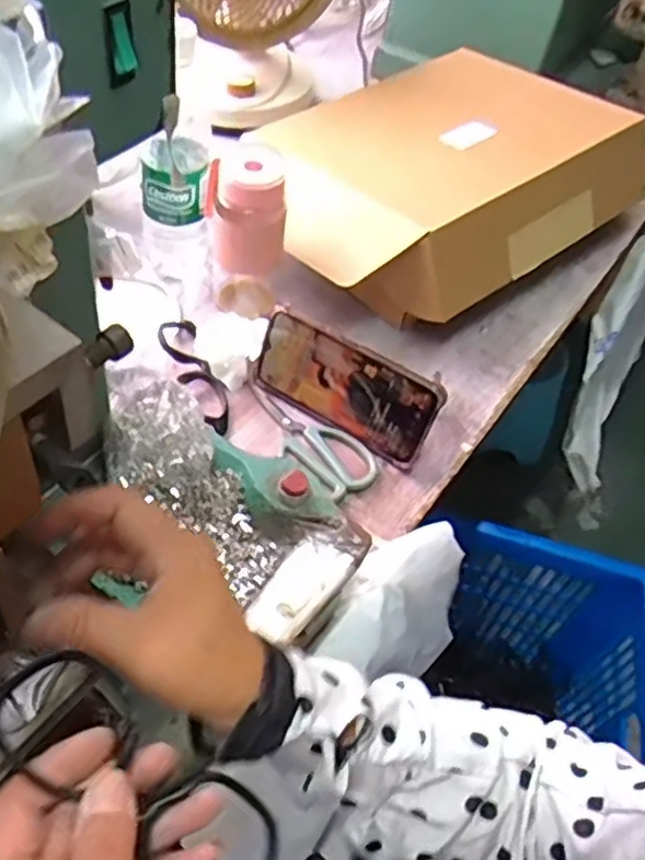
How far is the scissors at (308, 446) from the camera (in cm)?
65.0
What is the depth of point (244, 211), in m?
0.654
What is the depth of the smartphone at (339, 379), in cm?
63.8
